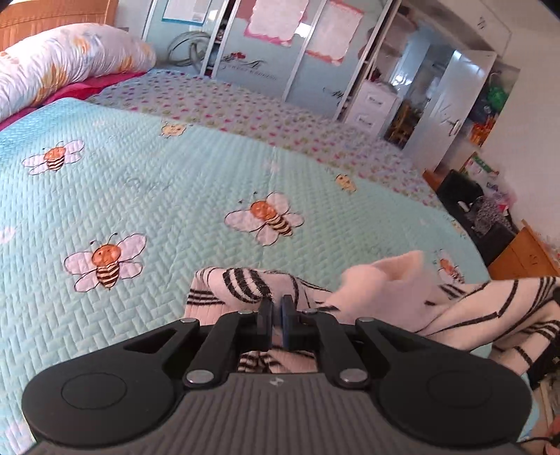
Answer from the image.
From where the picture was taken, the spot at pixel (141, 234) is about 0.39 m away.
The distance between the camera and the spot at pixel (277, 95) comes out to 2.01 m.
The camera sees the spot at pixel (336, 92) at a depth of 1.98 m.
